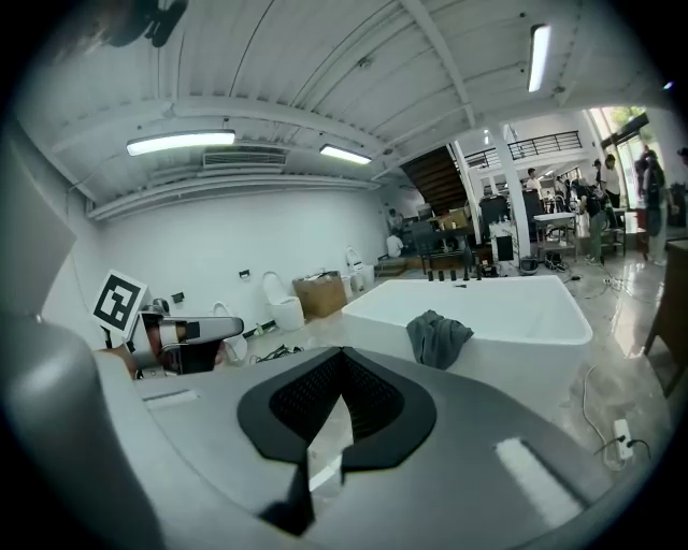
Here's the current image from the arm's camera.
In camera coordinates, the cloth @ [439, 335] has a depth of 0.62 m.
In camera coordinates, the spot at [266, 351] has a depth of 1.87 m.
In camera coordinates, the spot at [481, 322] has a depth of 0.62 m.
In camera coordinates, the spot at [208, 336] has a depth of 0.16 m.
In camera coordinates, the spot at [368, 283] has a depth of 3.63 m.
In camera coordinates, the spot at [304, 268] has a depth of 3.23 m.
